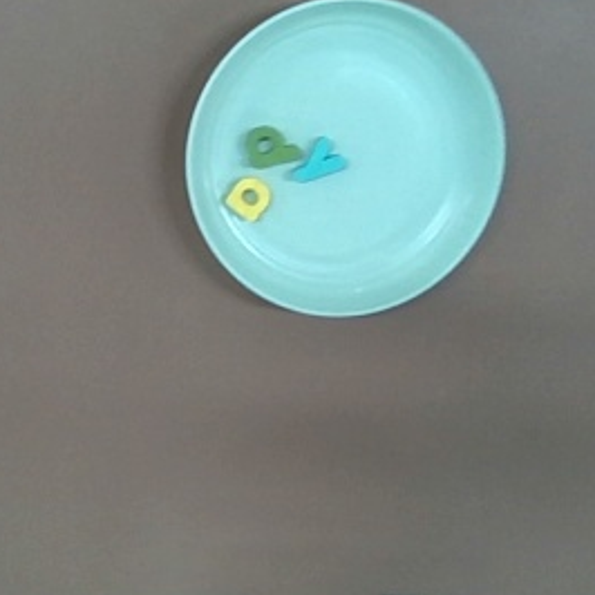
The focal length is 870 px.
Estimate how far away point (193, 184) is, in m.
0.54
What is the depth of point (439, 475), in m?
0.63
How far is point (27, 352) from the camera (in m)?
0.59
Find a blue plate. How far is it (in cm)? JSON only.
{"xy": [370, 74], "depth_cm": 54.3}
